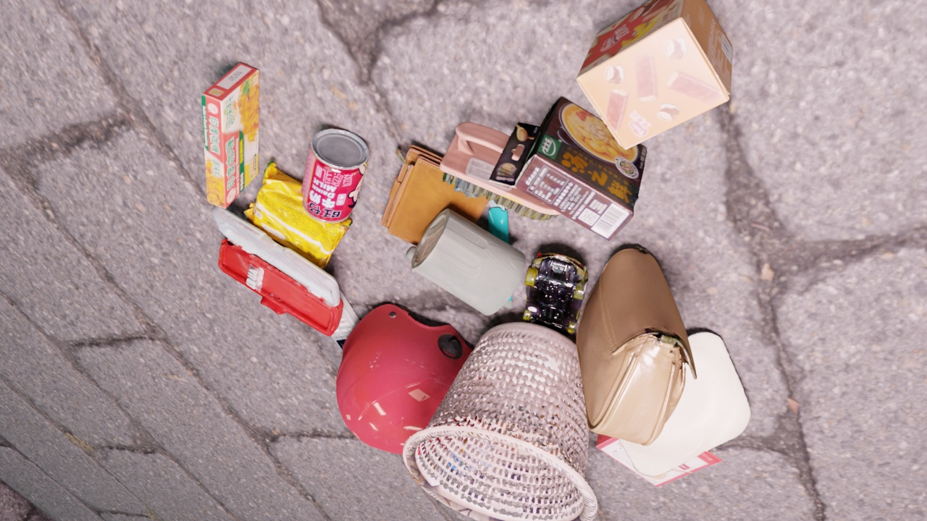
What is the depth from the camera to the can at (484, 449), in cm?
105.6
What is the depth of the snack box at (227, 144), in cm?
77.1
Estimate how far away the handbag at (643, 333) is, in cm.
70.0
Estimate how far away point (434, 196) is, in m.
0.75
